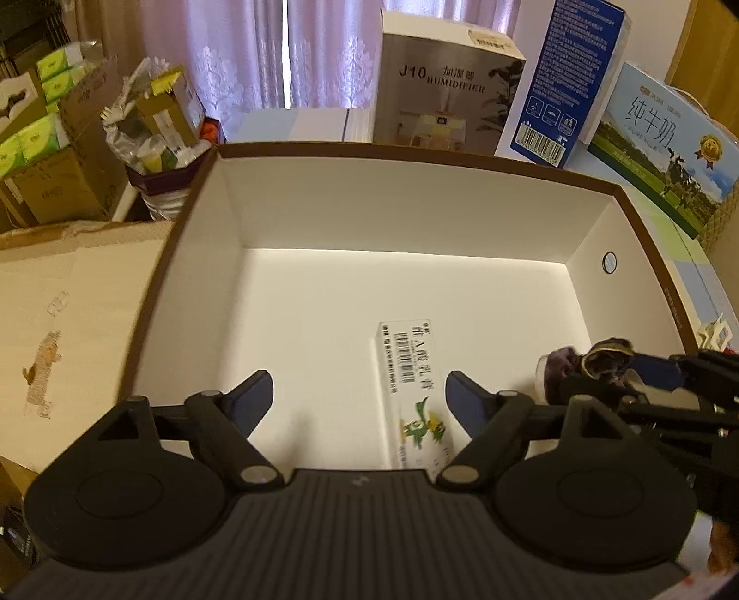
Q1. If I drew a straight line from pixel 435,199 to pixel 429,27, how long would it be, in inches? Round it. Digits only.
A1. 6

Q2. What is the distance between the camera and pixel 429,27, in inches? Round it. Digits only.
A2. 9

Q3. What's the depth to pixel 356,453, in inches? Round it. Digits only.
A3. 8

Q4. I'd like the distance from the camera to pixel 315,364. I need it in inches. Round it. Digits only.
A4. 10

Q5. From the camera, how far is pixel 435,199, in inches? Round it. Digits only.
A5. 10

Q6. Tell me whether pixel 263,195 is closer to the camera than pixel 440,231. True or false?
A6. true

Q7. Has pixel 163,429 got more than 7 inches of space between it and the camera? True or false?
A7. false

